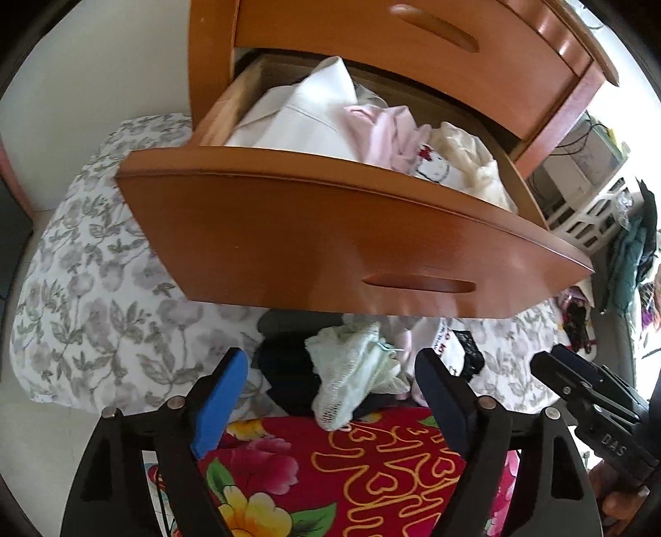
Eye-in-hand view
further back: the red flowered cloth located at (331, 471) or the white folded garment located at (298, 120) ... the white folded garment
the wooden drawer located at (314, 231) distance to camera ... 4.7 inches
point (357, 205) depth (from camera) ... 4.1 inches
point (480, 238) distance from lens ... 4.8 inches
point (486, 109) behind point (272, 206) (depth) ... 4.1 inches
